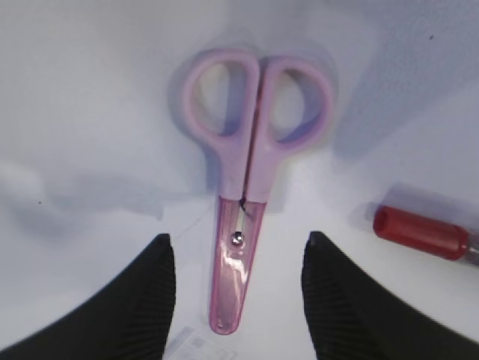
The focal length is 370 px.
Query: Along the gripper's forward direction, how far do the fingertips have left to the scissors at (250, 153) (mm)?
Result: 25
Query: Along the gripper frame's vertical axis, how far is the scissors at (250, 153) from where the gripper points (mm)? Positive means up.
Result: 21
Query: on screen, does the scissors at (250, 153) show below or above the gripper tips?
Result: Above.
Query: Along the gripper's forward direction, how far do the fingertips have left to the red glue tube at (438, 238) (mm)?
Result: 16
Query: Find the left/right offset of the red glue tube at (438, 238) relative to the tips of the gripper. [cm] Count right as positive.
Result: 7.7
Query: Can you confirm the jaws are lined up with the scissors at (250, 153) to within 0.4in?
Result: No.
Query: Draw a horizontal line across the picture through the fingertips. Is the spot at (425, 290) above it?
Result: No.
